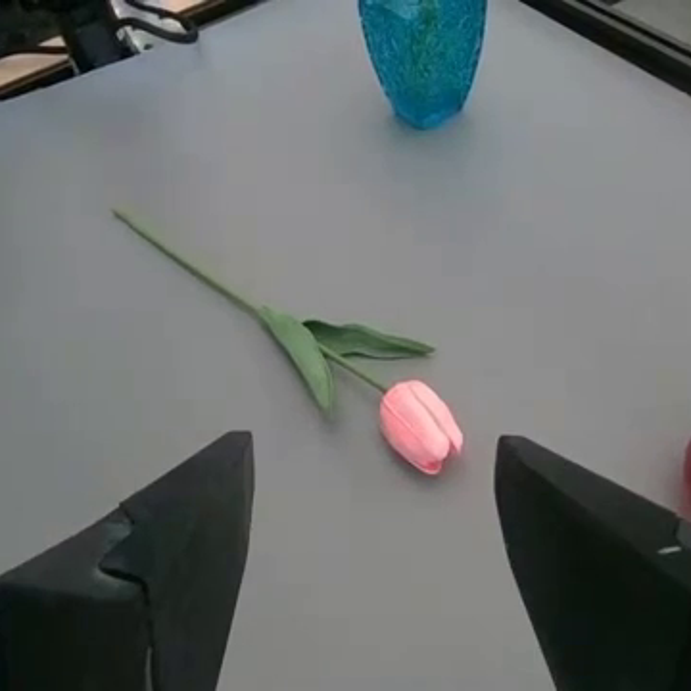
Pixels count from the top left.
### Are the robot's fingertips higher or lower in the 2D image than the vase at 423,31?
lower

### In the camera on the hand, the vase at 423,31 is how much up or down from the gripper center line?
4.3 inches up

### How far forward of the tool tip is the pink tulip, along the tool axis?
roughly 6.7 inches

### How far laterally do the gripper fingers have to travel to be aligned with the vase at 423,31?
2.2 inches to the right

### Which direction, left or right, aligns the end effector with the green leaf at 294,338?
left

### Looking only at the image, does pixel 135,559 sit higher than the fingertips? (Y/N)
N

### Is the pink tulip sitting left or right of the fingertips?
right

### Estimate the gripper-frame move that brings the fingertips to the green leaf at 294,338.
1.0 inches to the left / 2.5 inches down / 9.6 inches forward

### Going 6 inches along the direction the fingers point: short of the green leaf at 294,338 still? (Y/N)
Y

